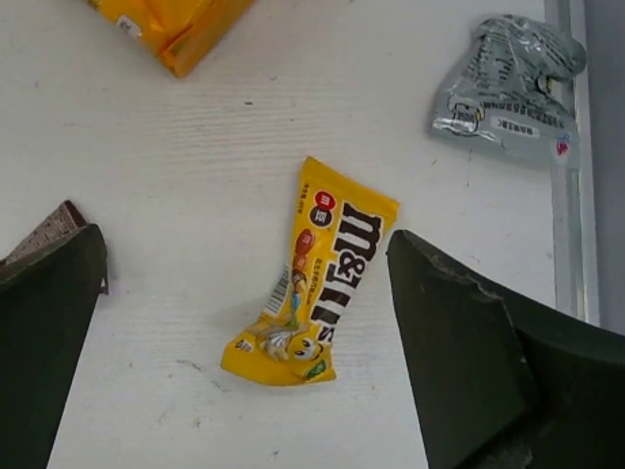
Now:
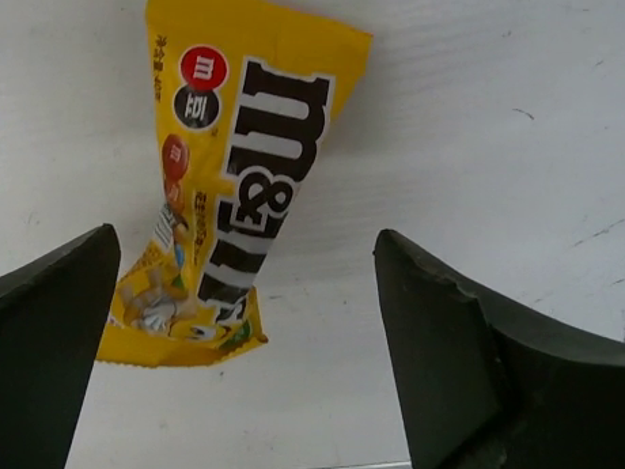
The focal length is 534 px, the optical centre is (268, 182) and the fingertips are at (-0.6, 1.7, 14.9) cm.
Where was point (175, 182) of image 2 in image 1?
[303, 255]
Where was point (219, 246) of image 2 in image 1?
[324, 291]
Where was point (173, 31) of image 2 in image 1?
[312, 182]
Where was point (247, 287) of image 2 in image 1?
[339, 315]
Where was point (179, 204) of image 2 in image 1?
[304, 267]
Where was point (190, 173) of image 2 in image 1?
[314, 249]
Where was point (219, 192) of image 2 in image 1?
[329, 258]
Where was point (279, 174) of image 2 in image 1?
[358, 255]
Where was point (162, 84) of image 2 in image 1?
[304, 205]
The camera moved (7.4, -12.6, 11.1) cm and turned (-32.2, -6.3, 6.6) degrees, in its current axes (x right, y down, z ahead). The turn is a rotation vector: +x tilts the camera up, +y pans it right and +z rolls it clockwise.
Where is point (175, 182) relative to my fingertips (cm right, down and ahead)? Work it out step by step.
In image 1: (303, 255)
Lens distortion: small
Without the rotation = (303, 255) rotated by (32.2, 6.3, -6.6) degrees = (360, -70)
Disparity in y = -70 - 182 = -252 px
Pixels from centre = -70 - 182 = -252 px
Depth = (focal length × move down - pixels from centre × move ahead) / disparity = (534 × (-12.6) - (-252) × 11.1) / (-252) = (-6728.4 - (-2797.2)) / (-252) = -3931.2 / (-252) = 15.6 cm
Right of the camera = (x - centre x) × depth / focal length = (175 - 268) × 15.6 / 534 = -2.7 cm
Down from the camera = (y - centre y) × depth / focal length = (182 - 182) × 15.6 / 534 = 0.0 cm
Offset = (right, down, depth) - fingertips = (-2.7, 0.0, 15.6) - (-0.6, 1.7, 14.9) = (-2.1, -1.7, 0.7) cm
Between the fingers? no
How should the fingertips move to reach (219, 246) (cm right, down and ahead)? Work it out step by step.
In image 1: (324, 291)
Lens distortion: small
Without the rotation = (324, 291) rotated by (32.2, 6.3, -6.6) degrees = (385, -32)
Disparity in y = -32 - 246 = -278 px
Pixels from centre = -32 - 182 = -214 px
Depth = (focal length × move down - pixels from centre × move ahead) / disparity = (534 × (-12.6) - (-214) × 11.1) / (-278) = (-6728.4 - (-2375.4)) / (-278) = -4353 / (-278) = 15.7 cm
Right of the camera = (x - centre x) × depth / focal length = (219 - 268) × 15.7 / 534 = -1.4 cm
Down from the camera = (y - centre y) × depth / focal length = (246 - 182) × 15.7 / 534 = 1.9 cm
Offset = (right, down, depth) - fingertips = (-1.4, 1.9, 15.7) - (-0.6, 1.7, 14.9) = (-0.8, 0.2, 0.8) cm
Between the fingers? yes
